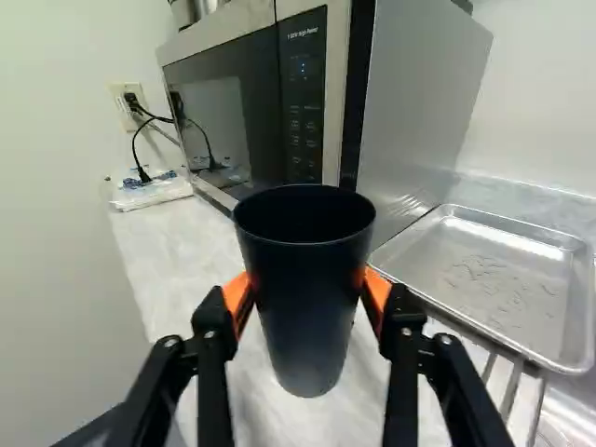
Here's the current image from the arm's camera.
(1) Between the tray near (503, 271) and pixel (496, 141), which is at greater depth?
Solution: Pixel (496, 141).
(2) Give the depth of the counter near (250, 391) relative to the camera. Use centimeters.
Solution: 20 cm.
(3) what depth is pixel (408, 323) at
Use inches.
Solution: 5 in.
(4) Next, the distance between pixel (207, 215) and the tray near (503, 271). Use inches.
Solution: 22 in.
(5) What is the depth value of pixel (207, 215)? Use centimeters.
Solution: 50 cm.
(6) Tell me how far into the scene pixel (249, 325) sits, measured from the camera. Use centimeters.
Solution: 25 cm.
